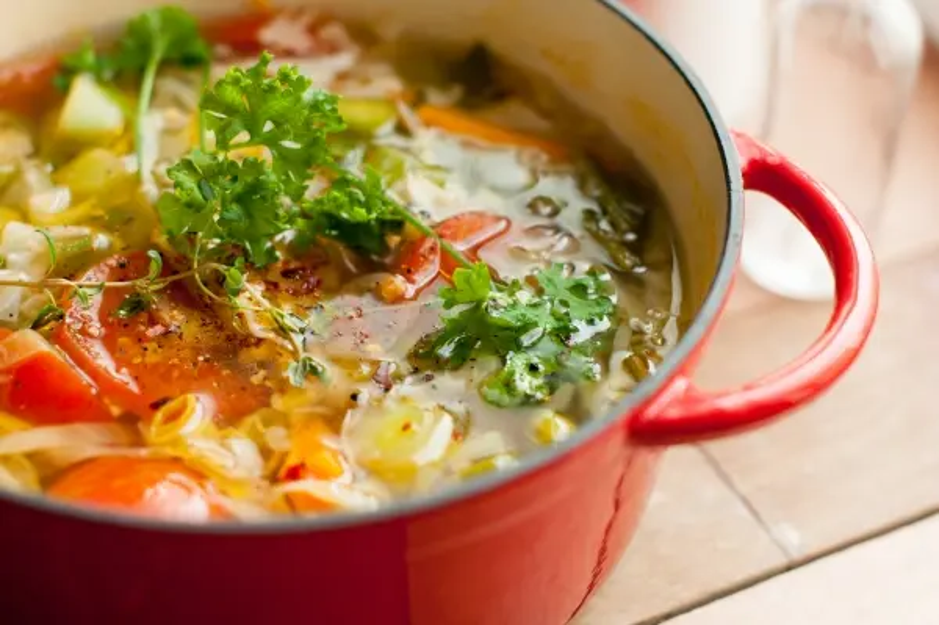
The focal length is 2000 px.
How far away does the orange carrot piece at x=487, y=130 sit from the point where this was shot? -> About 55.4 cm.
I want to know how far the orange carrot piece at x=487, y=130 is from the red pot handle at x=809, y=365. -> About 16.2 cm.
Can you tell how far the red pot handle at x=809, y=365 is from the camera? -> About 41.9 cm.
